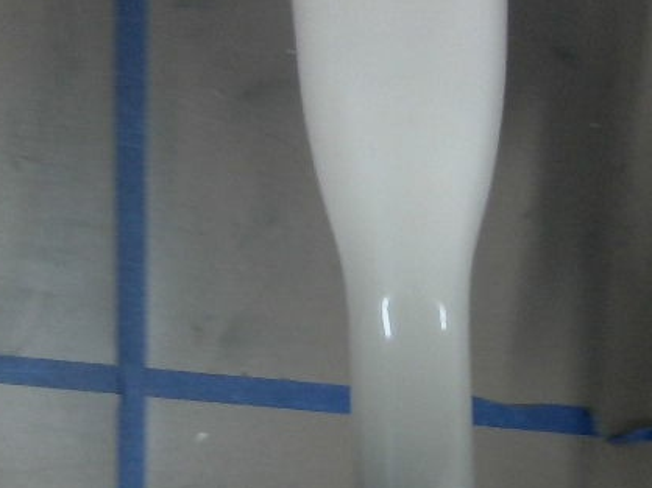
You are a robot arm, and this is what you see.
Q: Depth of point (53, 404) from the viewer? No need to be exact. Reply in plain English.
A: Judging by eye, point (53, 404) is 24 cm from the camera.
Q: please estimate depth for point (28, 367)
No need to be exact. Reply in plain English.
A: Looking through the camera, point (28, 367) is about 24 cm away.
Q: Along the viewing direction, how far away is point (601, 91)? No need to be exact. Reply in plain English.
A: The estimated depth of point (601, 91) from the camera is 22 cm.
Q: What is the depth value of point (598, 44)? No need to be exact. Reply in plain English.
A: The range from the camera to point (598, 44) is 21 cm.
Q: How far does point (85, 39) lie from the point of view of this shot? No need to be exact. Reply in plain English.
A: Relative to the camera, point (85, 39) sits at a depth of 22 cm.
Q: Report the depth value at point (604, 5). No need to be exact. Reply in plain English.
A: From the viewpoint of this photo, point (604, 5) is 21 cm away.
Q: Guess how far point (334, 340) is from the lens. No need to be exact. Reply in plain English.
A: Measured from the camera, point (334, 340) is 23 cm away.
